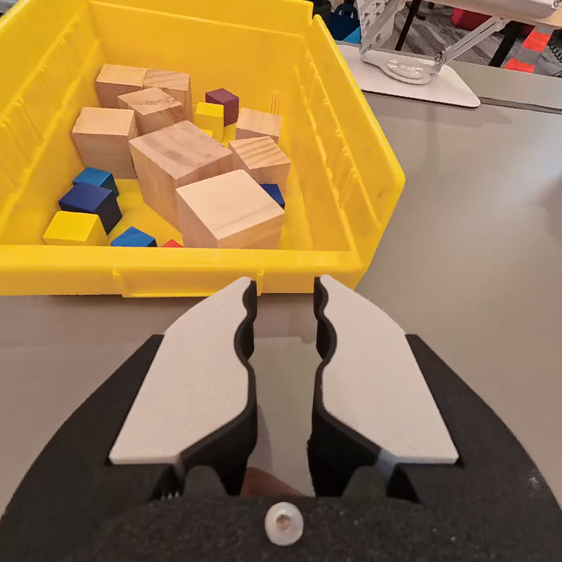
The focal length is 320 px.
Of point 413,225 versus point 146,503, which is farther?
point 413,225

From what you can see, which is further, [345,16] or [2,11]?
[345,16]

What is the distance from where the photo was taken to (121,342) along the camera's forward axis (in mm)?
194

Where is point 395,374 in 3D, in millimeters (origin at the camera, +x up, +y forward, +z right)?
(-24, 78, 29)

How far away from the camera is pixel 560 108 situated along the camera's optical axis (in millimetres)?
568

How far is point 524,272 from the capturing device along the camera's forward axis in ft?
0.937

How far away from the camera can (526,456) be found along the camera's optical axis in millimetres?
59

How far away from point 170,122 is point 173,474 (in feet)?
0.994

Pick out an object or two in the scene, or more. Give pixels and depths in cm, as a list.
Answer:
- stand (418, 68): 54.4 cm

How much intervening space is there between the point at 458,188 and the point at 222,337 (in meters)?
0.360

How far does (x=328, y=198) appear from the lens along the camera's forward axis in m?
0.235

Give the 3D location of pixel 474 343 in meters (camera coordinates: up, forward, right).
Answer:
(-0.047, 0.229, 0.143)

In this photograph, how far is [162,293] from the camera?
190 millimetres

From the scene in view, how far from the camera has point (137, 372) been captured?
81 mm

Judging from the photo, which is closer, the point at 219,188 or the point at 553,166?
the point at 219,188

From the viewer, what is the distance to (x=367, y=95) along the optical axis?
18.62 inches

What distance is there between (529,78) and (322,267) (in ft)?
2.484

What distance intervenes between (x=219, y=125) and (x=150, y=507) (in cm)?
33.7
